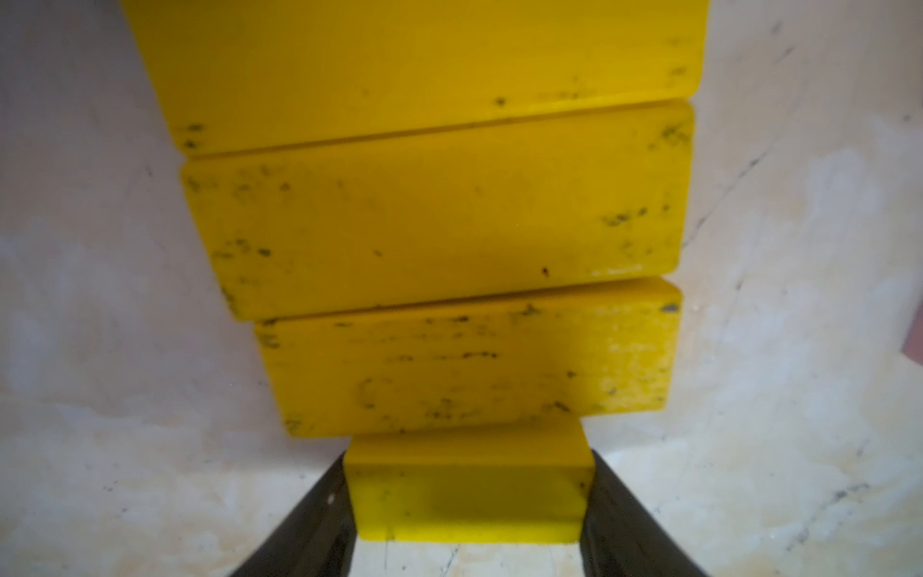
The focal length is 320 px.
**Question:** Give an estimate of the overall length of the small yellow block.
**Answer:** 6.0 cm

